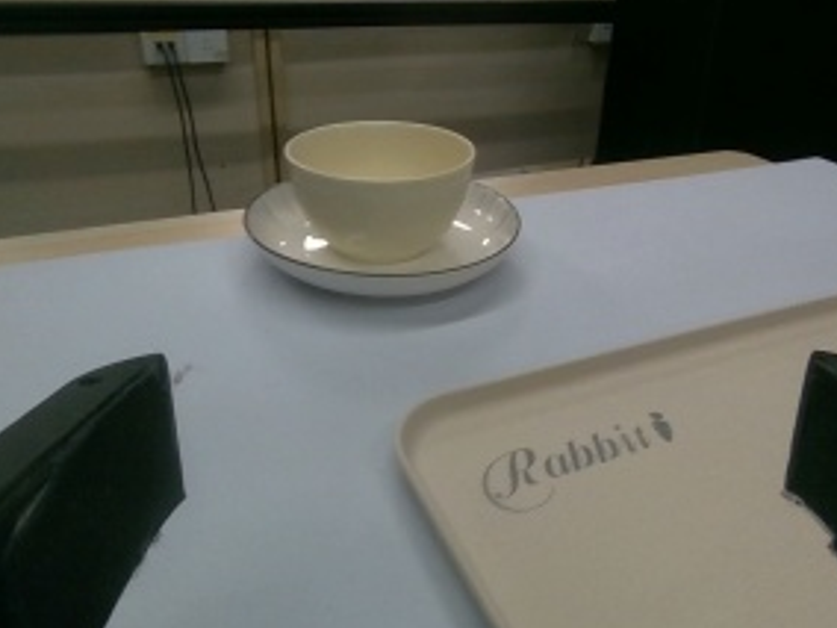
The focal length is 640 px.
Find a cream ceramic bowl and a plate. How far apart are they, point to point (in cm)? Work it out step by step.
Cream ceramic bowl: at (363, 201), depth ≈ 36.1 cm
Plate: at (481, 237), depth ≈ 42.7 cm
Offset across the image ≈ 7.4 cm
Depth offset = 42.7 - 36.1 = 6.6 cm
Straight-line distance = sqrt(offset across the image^2 + depth offset^2) = sqrt(7.4^2 + 6.6^2) = 9.9 cm
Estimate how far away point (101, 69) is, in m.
1.26
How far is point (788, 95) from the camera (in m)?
1.10
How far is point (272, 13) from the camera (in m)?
1.17
